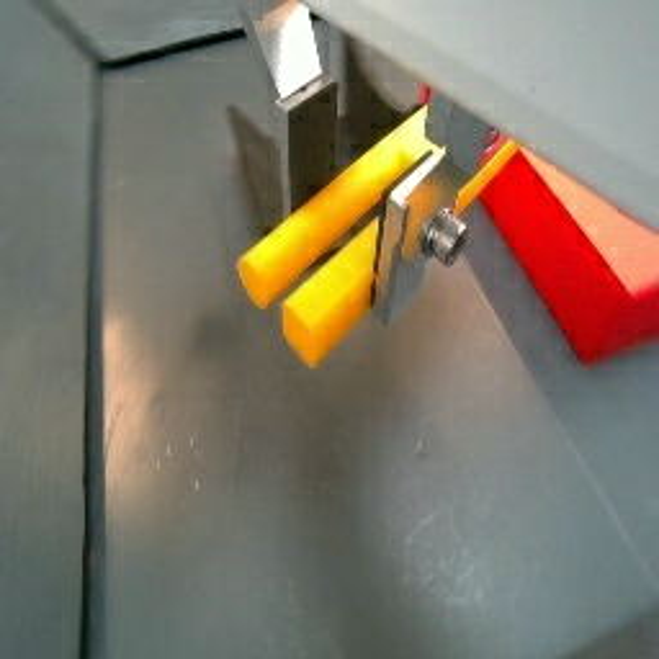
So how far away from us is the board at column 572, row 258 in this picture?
Around 23.1 cm.
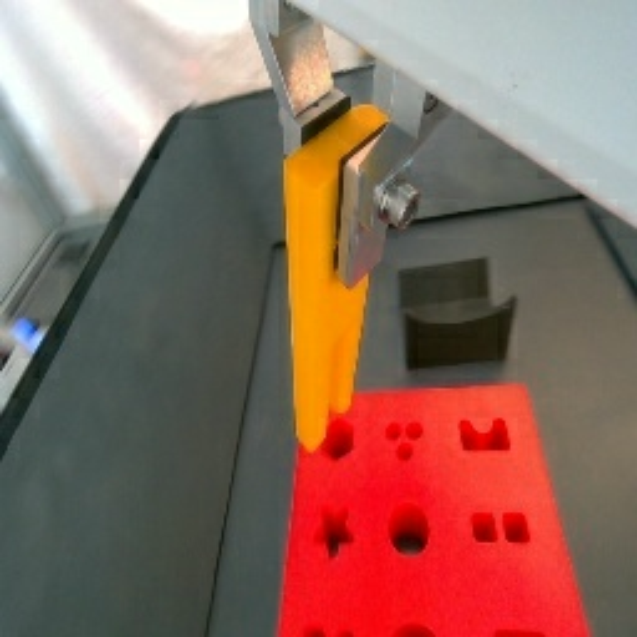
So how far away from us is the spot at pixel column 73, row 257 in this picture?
Around 95.8 cm.
